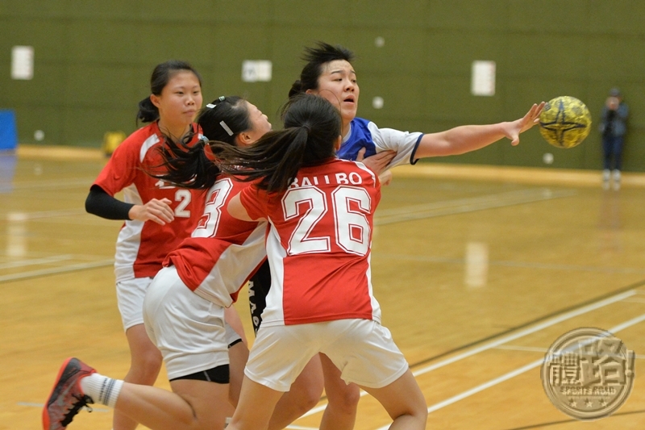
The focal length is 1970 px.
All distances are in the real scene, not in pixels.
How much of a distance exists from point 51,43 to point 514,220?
21092mm

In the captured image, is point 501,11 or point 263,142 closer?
point 263,142

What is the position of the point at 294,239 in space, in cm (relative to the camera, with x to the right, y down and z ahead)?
(-9, 7, 607)

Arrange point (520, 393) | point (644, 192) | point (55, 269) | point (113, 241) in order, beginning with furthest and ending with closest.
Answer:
point (644, 192)
point (113, 241)
point (55, 269)
point (520, 393)

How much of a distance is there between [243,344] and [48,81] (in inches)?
1434

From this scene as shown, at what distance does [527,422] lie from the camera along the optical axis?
8.79 metres

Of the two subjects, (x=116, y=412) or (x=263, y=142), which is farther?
(x=116, y=412)

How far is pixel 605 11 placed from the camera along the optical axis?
116 ft

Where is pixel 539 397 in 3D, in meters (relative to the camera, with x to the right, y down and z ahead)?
(1.06, 0.89, 9.59)

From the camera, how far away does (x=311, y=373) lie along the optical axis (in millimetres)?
7387

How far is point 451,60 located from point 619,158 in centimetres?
418

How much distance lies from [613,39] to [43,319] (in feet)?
78.2

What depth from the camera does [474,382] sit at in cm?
1015

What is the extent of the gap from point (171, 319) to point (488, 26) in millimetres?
30696

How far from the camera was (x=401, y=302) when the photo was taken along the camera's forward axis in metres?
14.5

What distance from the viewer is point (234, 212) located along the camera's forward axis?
6473 millimetres

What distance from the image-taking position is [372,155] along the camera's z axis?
7.90m

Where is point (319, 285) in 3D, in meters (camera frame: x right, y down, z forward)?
(-0.01, 0.21, 5.95)

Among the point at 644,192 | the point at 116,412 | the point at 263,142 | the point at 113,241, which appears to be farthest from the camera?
the point at 644,192

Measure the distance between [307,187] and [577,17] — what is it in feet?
99.3

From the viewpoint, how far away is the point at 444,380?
403 inches

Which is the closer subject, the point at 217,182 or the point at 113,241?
the point at 217,182

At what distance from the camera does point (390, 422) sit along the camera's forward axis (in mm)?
8734
